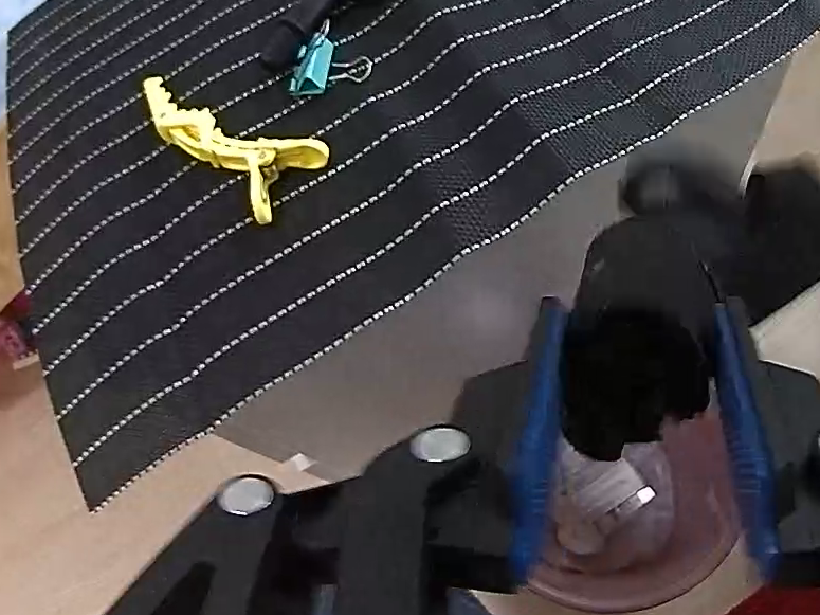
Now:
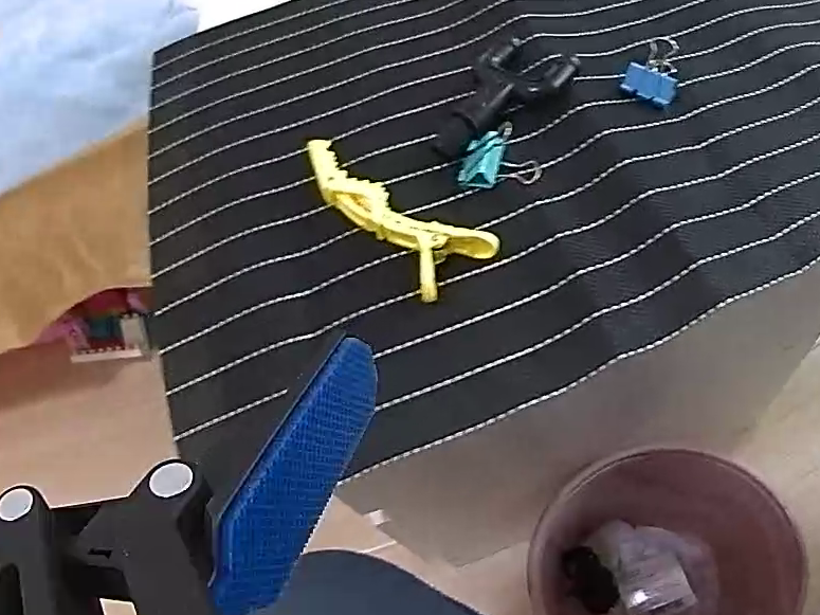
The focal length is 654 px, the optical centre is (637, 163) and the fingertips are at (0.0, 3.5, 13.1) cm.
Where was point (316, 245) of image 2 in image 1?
[159, 187]
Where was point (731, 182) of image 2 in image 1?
[578, 48]
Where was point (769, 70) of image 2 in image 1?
out of view
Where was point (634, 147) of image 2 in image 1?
[469, 25]
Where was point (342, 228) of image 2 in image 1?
[181, 164]
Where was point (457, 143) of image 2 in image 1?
[286, 52]
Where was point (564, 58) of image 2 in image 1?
out of view
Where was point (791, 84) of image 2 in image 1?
out of view
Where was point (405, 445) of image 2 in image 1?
[256, 382]
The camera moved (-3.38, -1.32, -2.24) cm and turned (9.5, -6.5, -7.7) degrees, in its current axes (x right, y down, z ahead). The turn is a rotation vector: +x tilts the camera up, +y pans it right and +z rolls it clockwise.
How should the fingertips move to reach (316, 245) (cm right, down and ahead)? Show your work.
Match in image 1: (159, 187)
Lens distortion: too large to triangulate
Depth by eye ~ 25.2 cm
Right of the camera ~ -13.6 cm
Down from the camera ~ 3.5 cm
Offset = (right, down, depth) - fingertips = (-13.6, 3.5, 25.2) - (0.0, 3.5, 13.1) = (-13.6, 0.0, 12.1) cm
If I closed now, would that point be between the fingertips? no
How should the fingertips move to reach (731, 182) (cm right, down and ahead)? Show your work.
Match in image 1: (578, 48)
Lens distortion: small
With the camera's turn undone = (578, 48) rotated by (-9.5, 6.5, 7.7) degrees = (661, 156)
Disparity in x = 661 - 731 = -70 px
Pixels from centre = 661 - 637 = 24 px
Depth = (focal length * move right - pixels from centre * move ahead) / disparity = (654 * (-3.38) - 24 * (-2.24)) / (-70) = (-2210.52 - (-53.76)) / (-70) = -2156.76 / (-70) = 30.8 cm
Right of the camera = (x - centre x) * depth / focal length = (731 - 637) * 30.8 / 654 = 4.4 cm
Down from the camera = (y - centre y) * depth / focal length = (182 - 163) * 30.8 / 654 = 0.9 cm
Offset = (right, down, depth) - fingertips = (4.4, 0.9, 30.8) - (0.0, 3.5, 13.1) = (4.4, -2.6, 17.7) cm
If I closed now, would that point be between the fingertips? no
